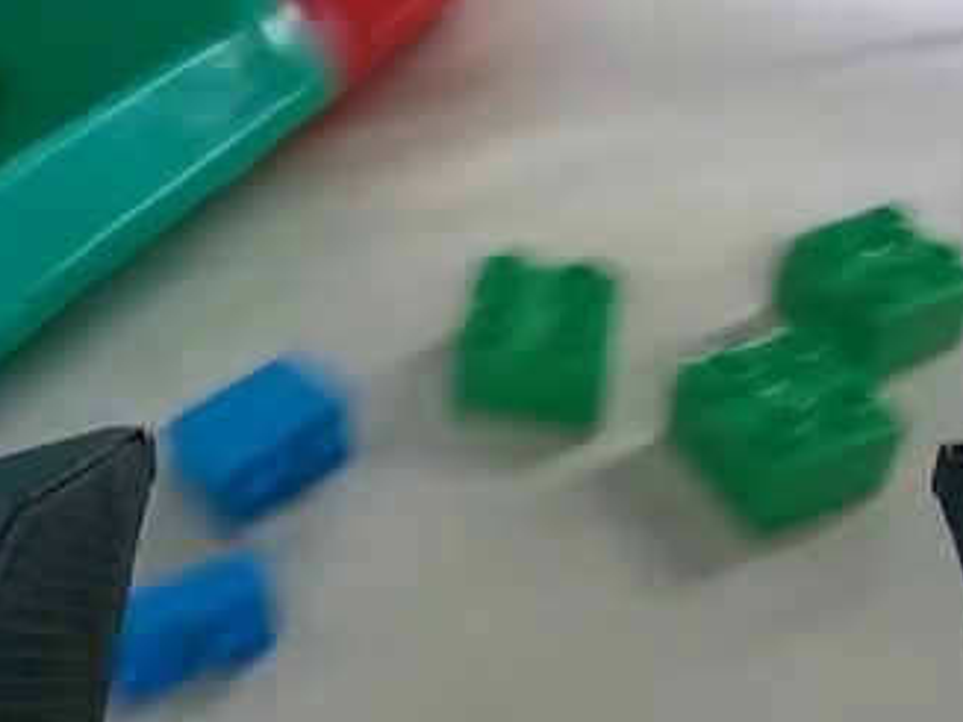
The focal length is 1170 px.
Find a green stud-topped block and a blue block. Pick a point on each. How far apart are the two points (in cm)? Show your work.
Green stud-topped block: at (534, 337), depth ≈ 23.6 cm
Blue block: at (260, 440), depth ≈ 21.7 cm
Offset in the image plane ≈ 5.6 cm
Depth offset = 23.6 - 21.7 = 1.9 cm
Straight-line distance = √(offset in the image plane² + depth offset²) = √(5.6² + 1.9²) = 5.9 cm
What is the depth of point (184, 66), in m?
0.26
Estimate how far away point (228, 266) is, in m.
0.28
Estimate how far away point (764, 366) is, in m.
0.23
